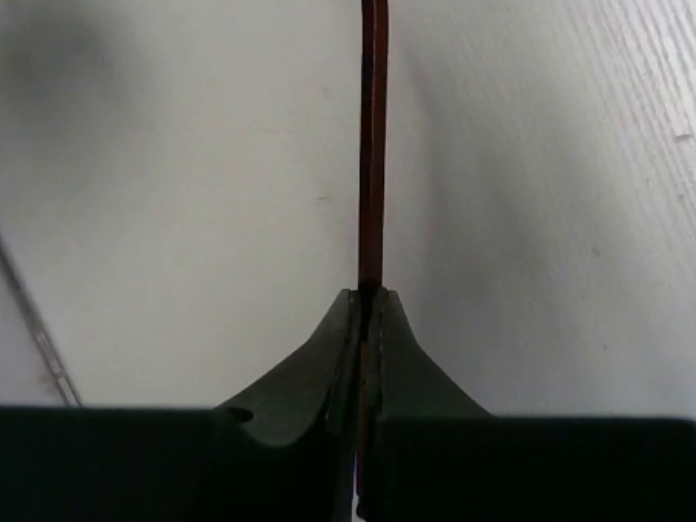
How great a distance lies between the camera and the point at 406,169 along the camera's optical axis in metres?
0.256

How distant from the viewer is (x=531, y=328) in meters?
0.252

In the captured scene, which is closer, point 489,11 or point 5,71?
point 489,11

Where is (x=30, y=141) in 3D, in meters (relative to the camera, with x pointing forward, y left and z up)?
(0.336, 0.171, 0.065)

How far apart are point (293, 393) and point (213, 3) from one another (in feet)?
0.775

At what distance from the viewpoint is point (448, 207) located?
0.253 m

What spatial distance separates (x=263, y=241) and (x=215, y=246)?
0.091 feet

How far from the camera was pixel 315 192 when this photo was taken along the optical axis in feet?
0.906

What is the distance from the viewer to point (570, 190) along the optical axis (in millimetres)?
232

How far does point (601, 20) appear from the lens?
0.212m

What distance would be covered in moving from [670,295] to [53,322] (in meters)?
0.327

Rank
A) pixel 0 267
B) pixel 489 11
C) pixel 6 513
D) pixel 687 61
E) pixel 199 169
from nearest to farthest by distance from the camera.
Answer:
pixel 6 513 → pixel 687 61 → pixel 489 11 → pixel 199 169 → pixel 0 267

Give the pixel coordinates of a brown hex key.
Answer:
(371, 119)

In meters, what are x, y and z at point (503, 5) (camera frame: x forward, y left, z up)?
(0.224, -0.060, 0.098)

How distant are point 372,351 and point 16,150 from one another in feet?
1.021

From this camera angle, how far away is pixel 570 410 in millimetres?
255

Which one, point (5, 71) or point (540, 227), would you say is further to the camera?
point (5, 71)

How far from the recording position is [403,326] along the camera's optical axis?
0.116 meters
